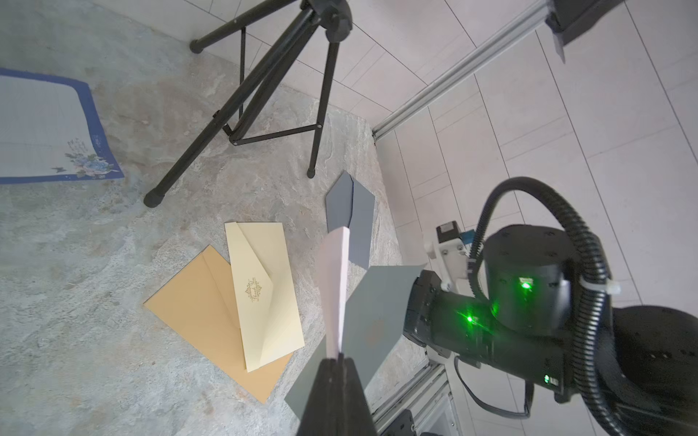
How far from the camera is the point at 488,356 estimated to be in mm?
225

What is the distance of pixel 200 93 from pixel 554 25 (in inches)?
18.99

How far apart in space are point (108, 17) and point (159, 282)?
0.37 metres

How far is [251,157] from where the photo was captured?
463 mm

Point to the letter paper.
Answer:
(335, 287)

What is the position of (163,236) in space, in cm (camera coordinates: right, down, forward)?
(-24.3, 0.9, 33.8)

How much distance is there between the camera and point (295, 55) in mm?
296

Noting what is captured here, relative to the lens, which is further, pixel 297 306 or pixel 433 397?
pixel 433 397

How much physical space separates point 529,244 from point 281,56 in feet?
0.95

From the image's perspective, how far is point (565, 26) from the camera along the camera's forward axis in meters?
0.20

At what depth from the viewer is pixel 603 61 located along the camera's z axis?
490mm

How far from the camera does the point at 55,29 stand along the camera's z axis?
314mm

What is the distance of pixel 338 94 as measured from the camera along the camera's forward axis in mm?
658

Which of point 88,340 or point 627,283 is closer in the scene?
point 88,340

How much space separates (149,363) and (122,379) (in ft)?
0.09

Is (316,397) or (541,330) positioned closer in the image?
(316,397)

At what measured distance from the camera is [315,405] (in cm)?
6.8

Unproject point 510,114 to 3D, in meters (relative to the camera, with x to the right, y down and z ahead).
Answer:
(0.421, -0.264, 0.598)
